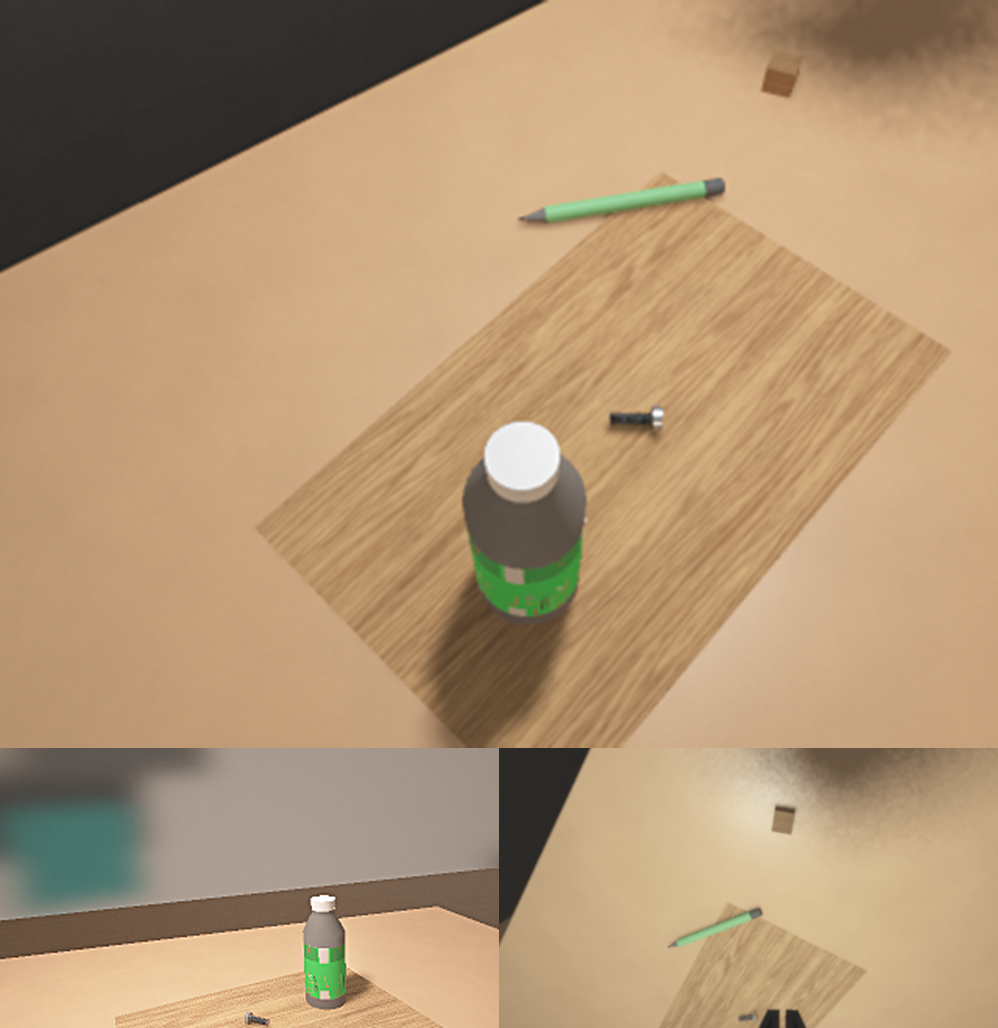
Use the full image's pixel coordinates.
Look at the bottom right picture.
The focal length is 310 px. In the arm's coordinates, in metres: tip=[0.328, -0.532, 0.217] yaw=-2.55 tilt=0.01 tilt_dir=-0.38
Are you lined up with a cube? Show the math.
Cube: at (783, 820)
Where the gripper would land: (788, 818)
Error right in the picture ≈ -0.005 m
Error up in the picture ≈ -0.002 m
Picture right, in the arm's axes = (cos(yaw), sin(yaw)) = (cos(-2.55), sin(-2.55)) = (-0.830, -0.558)
Picture up, in the arm's axes = (-sin(yaw), cos(yaw)) = (0.558, -0.830)
Move = error right × picture right + error up × picture up = -0.005 × (-0.830, -0.558) + (-0.002) × (0.558, -0.830) = (0.003, 0.004) m
New position = tip + move = (0.328, -0.532) + (0.003, 0.004) = (0.331, -0.528) m
Length of the move = √(0.003² + 0.004²) = 0.005 m
Lined up (within 0.02 m)? 0.005 < 0.02, so yes
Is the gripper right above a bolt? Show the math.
Bolt: at (749, 1017)
Where the gripper would land: (788, 818)
Error right in the picture ≈ -0.055 m
Error up in the picture ≈ -0.306 m
Picture right, in the arm's axes = (cos(yaw), sin(yaw)) = (cos(-2.55), sin(-2.55)) = (-0.830, -0.558)
Picture up, in the arm's axes = (-sin(yaw), cos(yaw)) = (0.558, -0.830)
Move = error right × picture right + error up × picture up = -0.055 × (-0.830, -0.558) + (-0.306) × (0.558, -0.830) = (-0.125, 0.285) m
New position = tip + move = (0.328, -0.532) + (-0.125, 0.285) = (0.203, -0.247) m
Length of the move = √((-0.125)² + 0.285²) = 0.311 m
Lined up (within 0.02 m)? 0.311 ≥ 0.02, so no
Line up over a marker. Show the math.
Marker: at (717, 928)
Where the gripper would land: (788, 818)
Error right in the picture ≈ -0.087 m
Error up in the picture ≈ -0.140 m
Picture right, in the arm's axes = (cos(yaw), sin(yaw)) = (cos(-2.55), sin(-2.55)) = (-0.830, -0.558)
Picture up, in the arm's axes = (-sin(yaw), cos(yaw)) = (0.558, -0.830)
Move = error right × picture right + error up × picture up = -0.087 × (-0.830, -0.558) + (-0.140) × (0.558, -0.830) = (-0.006, 0.165) m
New position = tip + move = (0.328, -0.532) + (-0.006, 0.165) = (0.322, -0.367) m
Length of the move = √((-0.006)² + 0.165²) = 0.165 m
Lined up to begin with (within 0.02 m)? 0.165 ≥ 0.02, so no
